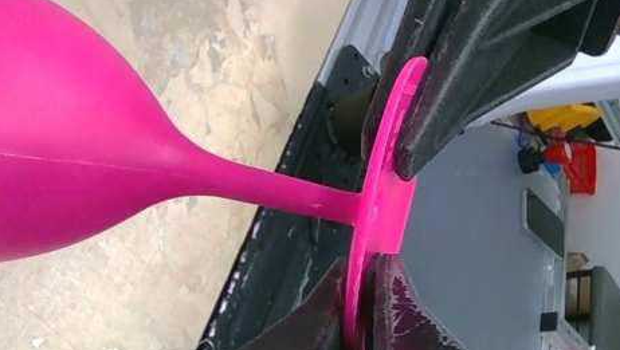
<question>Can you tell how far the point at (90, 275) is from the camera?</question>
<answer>roughly 382 mm</answer>
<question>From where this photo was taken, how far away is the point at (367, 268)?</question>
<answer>roughly 129 mm</answer>
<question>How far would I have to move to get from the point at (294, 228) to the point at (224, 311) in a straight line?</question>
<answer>roughly 101 mm</answer>
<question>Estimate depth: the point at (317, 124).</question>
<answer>roughly 550 mm</answer>
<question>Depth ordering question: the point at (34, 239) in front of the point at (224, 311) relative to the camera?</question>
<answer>yes</answer>
